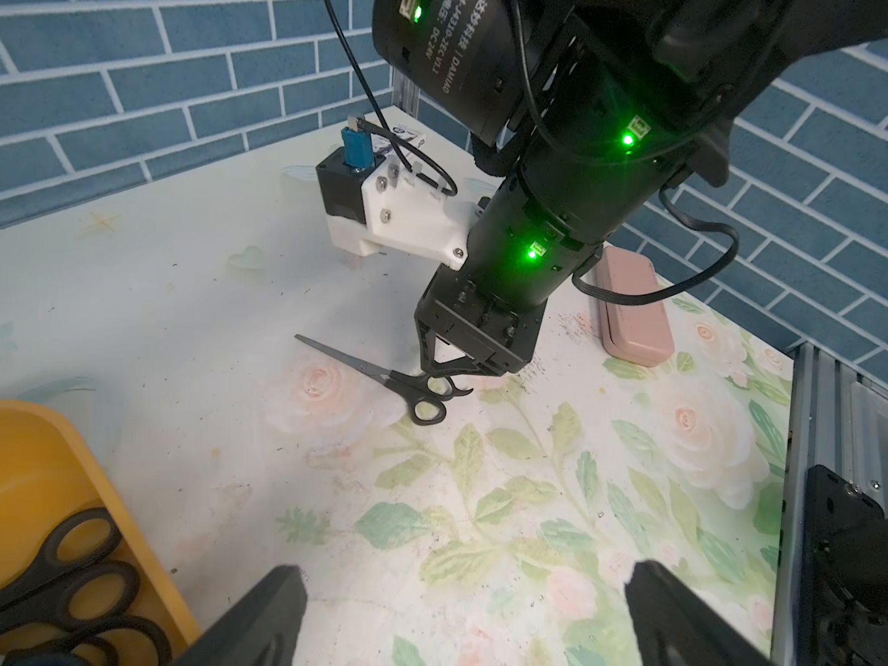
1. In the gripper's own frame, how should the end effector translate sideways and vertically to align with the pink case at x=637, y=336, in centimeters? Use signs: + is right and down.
(18.0, 7.4)
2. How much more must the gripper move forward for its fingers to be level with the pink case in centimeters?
29.2
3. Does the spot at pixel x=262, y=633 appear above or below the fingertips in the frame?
below
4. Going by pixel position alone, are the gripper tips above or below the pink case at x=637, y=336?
below
